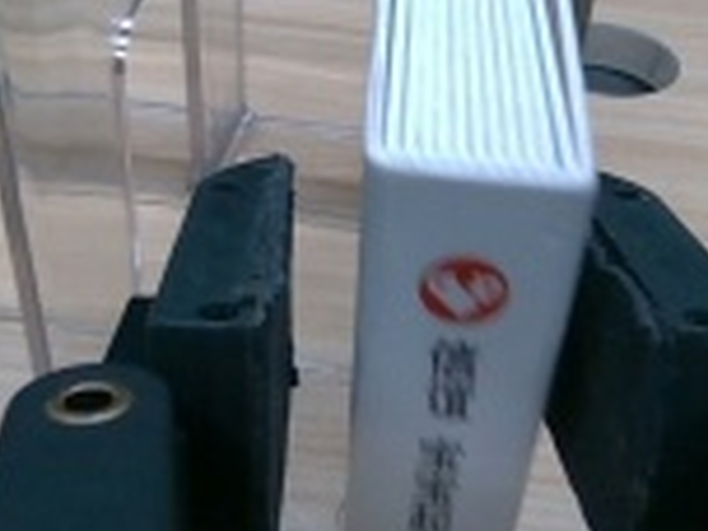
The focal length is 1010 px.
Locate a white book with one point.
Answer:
(468, 267)

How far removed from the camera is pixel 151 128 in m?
0.30

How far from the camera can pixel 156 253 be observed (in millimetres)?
258

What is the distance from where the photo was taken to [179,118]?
301 millimetres

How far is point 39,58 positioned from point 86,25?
0.071 feet

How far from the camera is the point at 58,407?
0.07 meters

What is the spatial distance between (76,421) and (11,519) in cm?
1.0

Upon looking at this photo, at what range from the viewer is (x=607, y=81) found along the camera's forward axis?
333 millimetres

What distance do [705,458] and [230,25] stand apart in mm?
224

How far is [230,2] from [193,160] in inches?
1.75

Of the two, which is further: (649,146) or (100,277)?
(649,146)

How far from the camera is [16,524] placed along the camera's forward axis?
0.06m

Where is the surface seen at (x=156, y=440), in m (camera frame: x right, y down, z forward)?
(-0.014, 0.012, 0.070)

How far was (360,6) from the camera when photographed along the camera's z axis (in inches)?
14.39

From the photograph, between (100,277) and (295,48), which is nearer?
(100,277)

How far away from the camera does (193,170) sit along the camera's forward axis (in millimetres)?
279

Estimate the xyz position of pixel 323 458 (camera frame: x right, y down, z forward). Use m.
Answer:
(-0.006, 0.040, 0.213)
